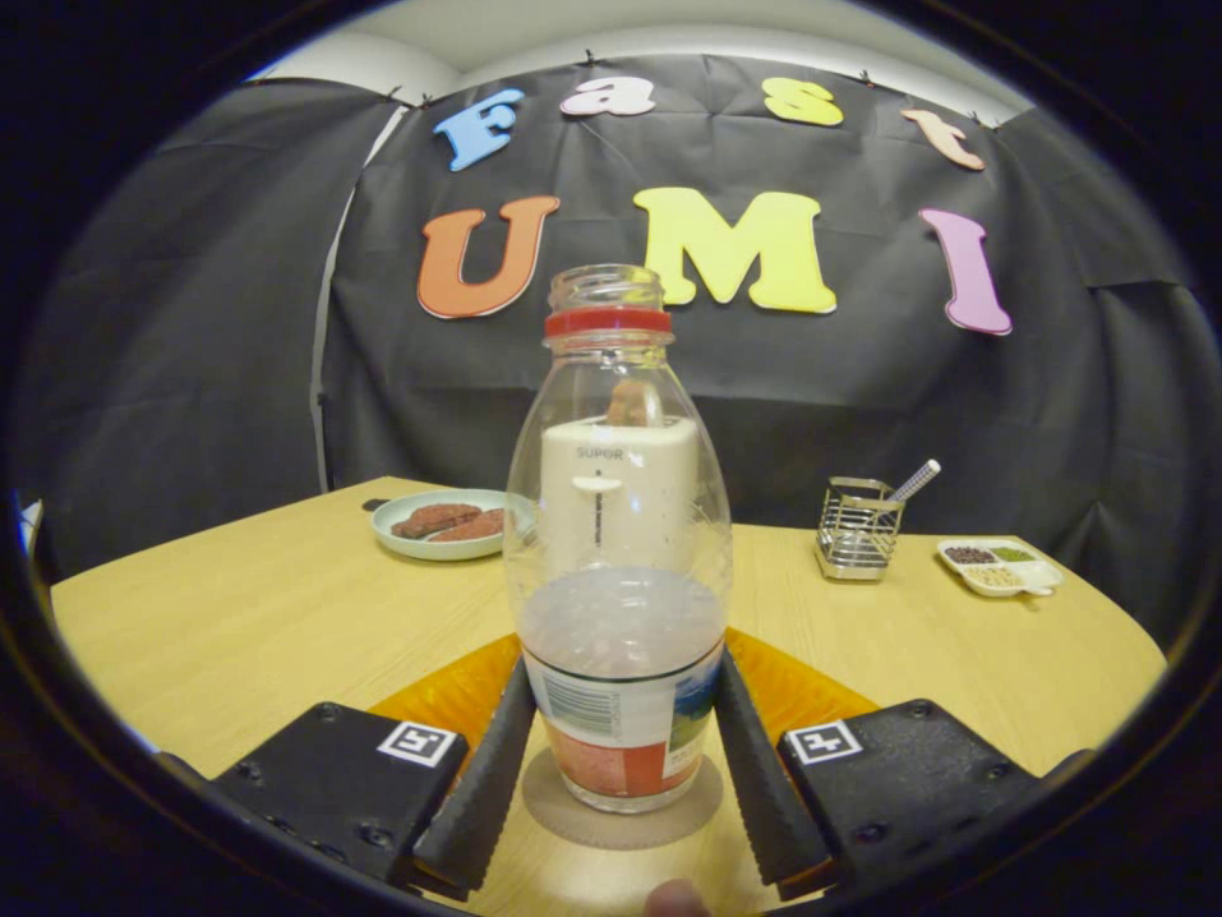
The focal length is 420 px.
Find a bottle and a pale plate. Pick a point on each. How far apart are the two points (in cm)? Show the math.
Bottle: at (618, 561), depth ≈ 9.3 cm
Pale plate: at (488, 500), depth ≈ 53.9 cm
Gap across the image ≈ 17.9 cm
Depth gap = 53.9 - 9.3 = 44.6 cm
Straight-line distance = √(gap across the image² + depth gap²) = √(17.9² + 44.6²) = 48.1 cm
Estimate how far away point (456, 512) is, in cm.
49.2
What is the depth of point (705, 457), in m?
0.10
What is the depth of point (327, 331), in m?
0.80
